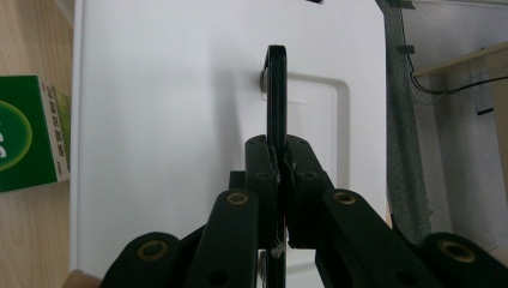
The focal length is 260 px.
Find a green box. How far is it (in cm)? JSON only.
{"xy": [34, 105], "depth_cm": 19.7}
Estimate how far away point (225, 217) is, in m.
0.064
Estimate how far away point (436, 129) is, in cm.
142.7
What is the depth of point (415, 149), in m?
1.352
